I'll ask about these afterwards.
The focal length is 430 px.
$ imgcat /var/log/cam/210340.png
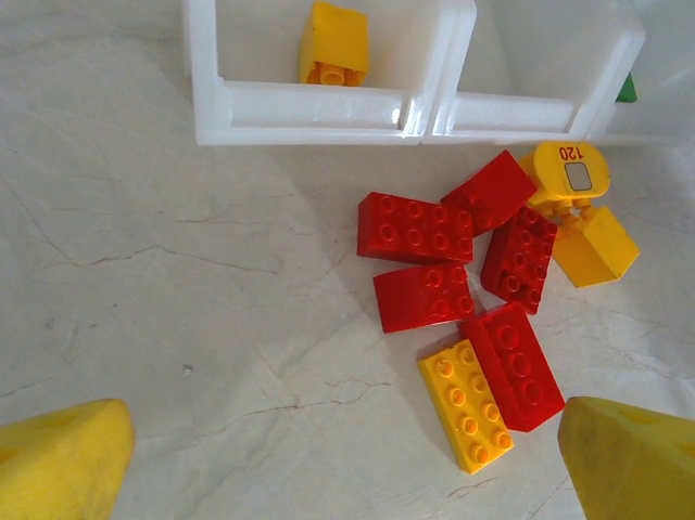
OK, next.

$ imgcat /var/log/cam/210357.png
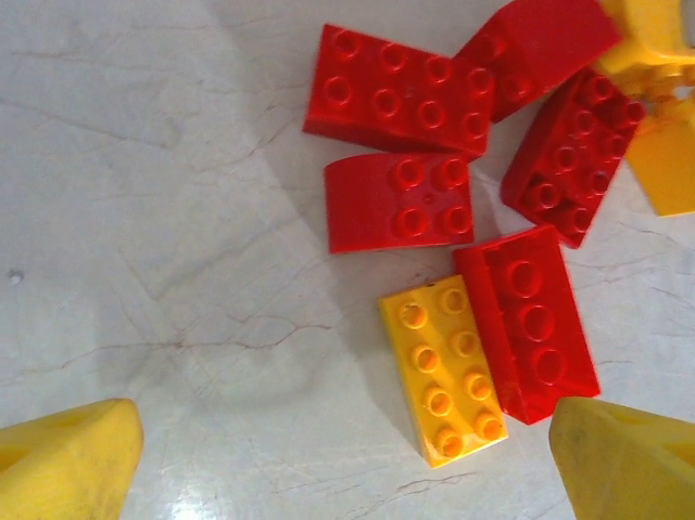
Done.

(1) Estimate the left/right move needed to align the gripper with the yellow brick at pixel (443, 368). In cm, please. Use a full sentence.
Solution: With respect to the gripper tips, the lateral displacement of the yellow brick at pixel (443, 368) is 4 cm to the right.
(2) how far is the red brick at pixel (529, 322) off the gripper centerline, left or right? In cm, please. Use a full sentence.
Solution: The off-center distance of the red brick at pixel (529, 322) from the gripper centerline is 6 cm to the right.
